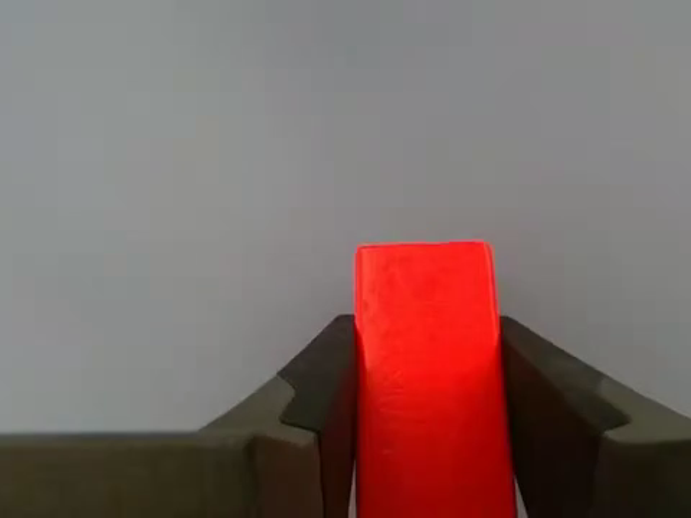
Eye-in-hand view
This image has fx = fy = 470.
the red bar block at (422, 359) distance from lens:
9 cm.
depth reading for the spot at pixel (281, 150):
15 cm.
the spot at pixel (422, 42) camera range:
16 cm.
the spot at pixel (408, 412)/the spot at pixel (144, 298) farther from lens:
The spot at pixel (144, 298).
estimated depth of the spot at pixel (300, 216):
14 cm.
